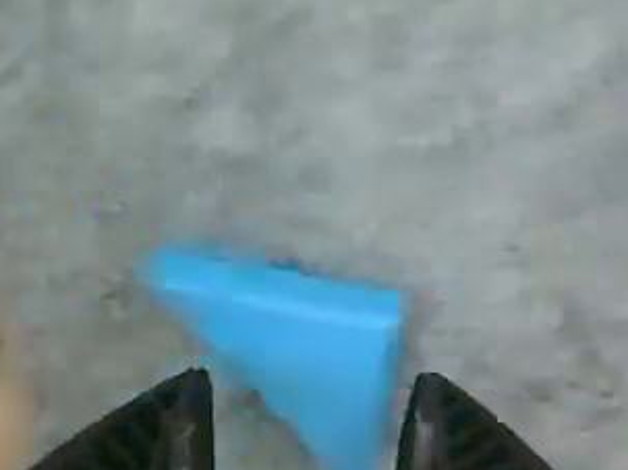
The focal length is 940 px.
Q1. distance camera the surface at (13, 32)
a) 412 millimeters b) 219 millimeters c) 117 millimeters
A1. c

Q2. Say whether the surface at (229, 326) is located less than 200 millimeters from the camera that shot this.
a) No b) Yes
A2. b

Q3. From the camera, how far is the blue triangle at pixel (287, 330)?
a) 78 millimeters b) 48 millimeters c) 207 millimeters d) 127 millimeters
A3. d

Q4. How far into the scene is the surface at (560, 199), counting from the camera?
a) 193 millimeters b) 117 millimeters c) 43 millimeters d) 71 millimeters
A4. b

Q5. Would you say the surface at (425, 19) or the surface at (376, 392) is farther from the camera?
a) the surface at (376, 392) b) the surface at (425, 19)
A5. a

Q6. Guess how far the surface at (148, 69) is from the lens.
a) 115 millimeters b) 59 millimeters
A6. a

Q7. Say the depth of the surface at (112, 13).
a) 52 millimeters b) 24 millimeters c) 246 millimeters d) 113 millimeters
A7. d

